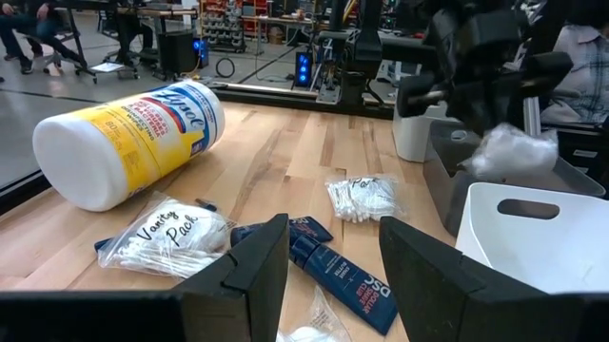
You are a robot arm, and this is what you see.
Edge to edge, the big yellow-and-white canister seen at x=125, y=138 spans 10.4 cm.
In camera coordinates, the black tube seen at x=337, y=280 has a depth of 26.5 cm.
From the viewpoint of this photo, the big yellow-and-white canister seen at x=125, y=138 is 31.4 cm away.
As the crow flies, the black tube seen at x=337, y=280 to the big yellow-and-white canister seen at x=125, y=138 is 25.4 cm.
